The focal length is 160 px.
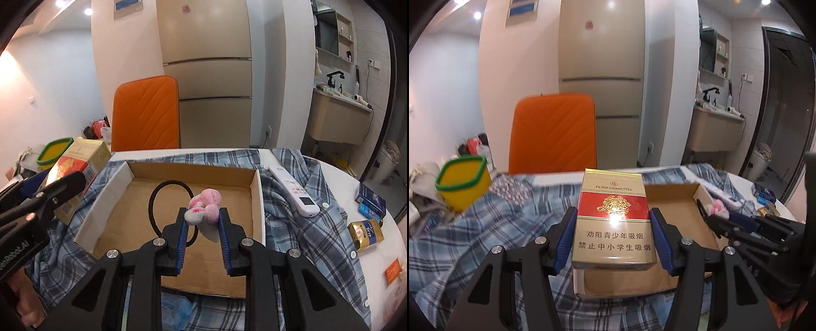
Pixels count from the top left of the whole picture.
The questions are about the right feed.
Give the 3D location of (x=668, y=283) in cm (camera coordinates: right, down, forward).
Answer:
(8.0, 16.0, 16.5)

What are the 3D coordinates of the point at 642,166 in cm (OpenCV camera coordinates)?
(34.0, -4.4, 166.7)

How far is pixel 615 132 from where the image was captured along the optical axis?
101.5cm

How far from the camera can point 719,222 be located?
14.0 centimetres

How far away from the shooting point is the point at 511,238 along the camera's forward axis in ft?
0.609

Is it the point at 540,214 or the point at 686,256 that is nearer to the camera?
the point at 686,256

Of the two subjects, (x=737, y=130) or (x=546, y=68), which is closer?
(x=546, y=68)

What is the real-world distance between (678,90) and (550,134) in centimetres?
97.5

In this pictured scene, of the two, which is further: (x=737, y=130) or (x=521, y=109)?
(x=737, y=130)

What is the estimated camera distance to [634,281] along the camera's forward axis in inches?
6.75

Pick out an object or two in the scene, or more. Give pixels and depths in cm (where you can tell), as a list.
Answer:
- box (671, 199): 30.3 cm
- yellow tub (462, 182)
- cigarette pack (613, 219): 10.7 cm

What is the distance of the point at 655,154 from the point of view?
4.535ft

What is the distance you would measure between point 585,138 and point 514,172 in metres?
0.352

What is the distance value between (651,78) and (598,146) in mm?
851

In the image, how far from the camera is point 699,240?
8.81 inches

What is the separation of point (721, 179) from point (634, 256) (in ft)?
1.291

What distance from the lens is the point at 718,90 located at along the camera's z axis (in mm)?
1213

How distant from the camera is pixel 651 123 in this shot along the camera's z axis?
4.535 ft
